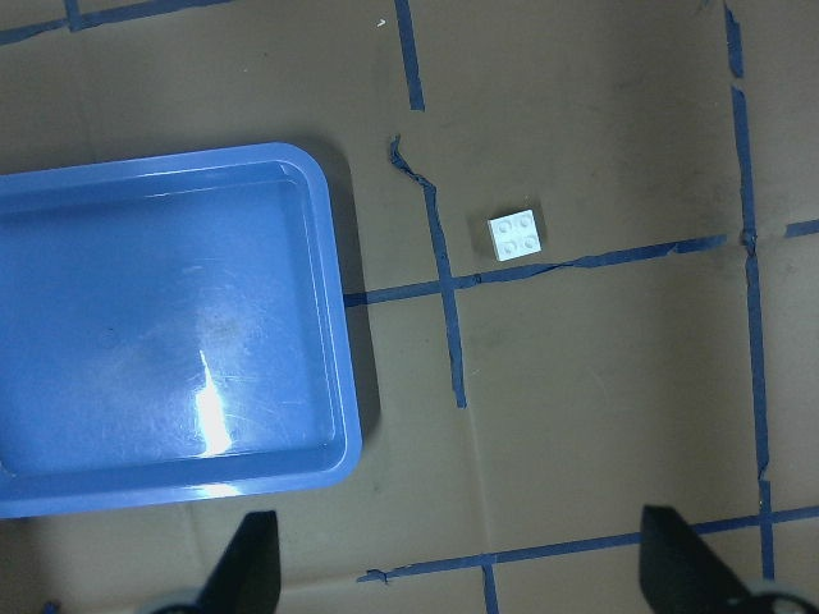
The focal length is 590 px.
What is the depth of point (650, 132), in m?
0.446
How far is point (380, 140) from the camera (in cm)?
44.8
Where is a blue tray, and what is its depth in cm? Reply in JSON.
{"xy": [174, 352], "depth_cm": 47.8}
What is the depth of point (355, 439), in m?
0.453
